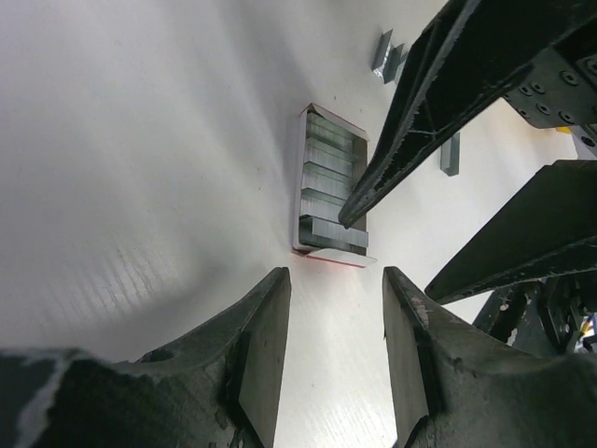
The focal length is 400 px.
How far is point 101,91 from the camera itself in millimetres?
140

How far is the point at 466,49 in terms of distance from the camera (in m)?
0.090

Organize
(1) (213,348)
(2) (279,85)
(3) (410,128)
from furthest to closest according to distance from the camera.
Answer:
(2) (279,85)
(3) (410,128)
(1) (213,348)

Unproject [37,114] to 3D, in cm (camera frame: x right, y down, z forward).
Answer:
(-7.6, -3.2, 12.7)

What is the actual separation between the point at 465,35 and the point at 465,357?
0.231 feet

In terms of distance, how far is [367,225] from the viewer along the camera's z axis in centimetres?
21.5

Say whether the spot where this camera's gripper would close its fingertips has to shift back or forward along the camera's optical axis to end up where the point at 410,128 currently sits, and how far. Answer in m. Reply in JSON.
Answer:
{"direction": "back", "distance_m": 0.036}

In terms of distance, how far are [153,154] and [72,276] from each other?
4.8 cm

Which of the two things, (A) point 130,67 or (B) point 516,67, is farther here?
(A) point 130,67

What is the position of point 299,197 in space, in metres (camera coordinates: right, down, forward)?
(0.001, -0.012, 0.180)

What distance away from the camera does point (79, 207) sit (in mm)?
129

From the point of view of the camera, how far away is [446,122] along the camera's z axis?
10.7 centimetres

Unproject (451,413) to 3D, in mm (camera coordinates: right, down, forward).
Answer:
(23, 28, 57)

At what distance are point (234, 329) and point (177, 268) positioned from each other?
0.063 meters

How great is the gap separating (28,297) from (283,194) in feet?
0.322

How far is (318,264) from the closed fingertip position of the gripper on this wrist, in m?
0.039

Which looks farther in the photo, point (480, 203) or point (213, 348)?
point (480, 203)

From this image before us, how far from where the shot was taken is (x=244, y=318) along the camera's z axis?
0.314 ft

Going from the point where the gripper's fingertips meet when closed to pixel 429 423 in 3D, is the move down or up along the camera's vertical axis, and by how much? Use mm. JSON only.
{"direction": "down", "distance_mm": 17}

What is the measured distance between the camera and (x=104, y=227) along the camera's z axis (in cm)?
13.3

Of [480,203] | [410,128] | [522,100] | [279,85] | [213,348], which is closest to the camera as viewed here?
[213,348]

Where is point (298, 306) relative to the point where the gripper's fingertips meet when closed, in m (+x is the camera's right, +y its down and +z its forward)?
(-0.014, 0.017, 0.028)

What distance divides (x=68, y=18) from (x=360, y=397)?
0.189 metres

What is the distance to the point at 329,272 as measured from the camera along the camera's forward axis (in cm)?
19.2

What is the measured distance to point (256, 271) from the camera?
166 millimetres

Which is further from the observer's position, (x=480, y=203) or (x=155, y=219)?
(x=480, y=203)
